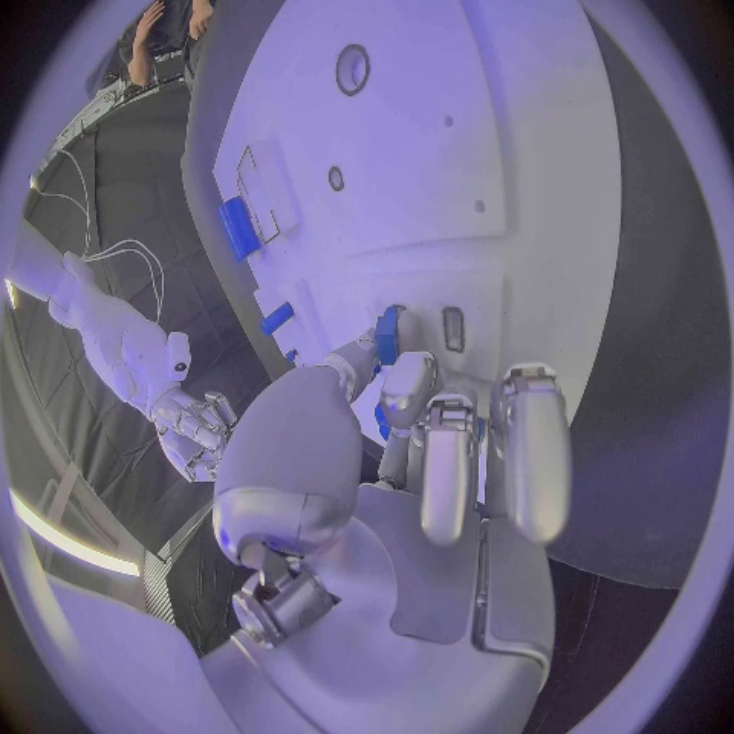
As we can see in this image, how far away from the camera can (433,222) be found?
3.38 inches

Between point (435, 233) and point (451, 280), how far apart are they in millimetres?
21

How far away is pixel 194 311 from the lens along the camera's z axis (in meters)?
0.800

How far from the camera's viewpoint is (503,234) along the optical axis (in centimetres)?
6.8

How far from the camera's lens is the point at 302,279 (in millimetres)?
201

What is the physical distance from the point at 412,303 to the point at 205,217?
0.537 metres

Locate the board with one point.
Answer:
[506, 138]

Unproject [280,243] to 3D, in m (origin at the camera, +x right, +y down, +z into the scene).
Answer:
(-0.096, -0.108, 0.194)

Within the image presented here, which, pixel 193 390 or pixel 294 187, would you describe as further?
pixel 193 390

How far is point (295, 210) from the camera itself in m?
0.149

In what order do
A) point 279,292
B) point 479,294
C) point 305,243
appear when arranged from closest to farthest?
point 479,294, point 305,243, point 279,292

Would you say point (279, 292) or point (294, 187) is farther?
point (279, 292)

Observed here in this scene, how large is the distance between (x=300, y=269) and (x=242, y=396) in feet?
3.812

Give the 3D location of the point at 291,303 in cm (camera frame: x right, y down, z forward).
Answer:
(-8.9, -6.1, 21.9)

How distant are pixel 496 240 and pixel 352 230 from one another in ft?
0.276

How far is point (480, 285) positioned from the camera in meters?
0.087

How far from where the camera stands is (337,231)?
128mm

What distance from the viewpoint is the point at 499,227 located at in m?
0.068
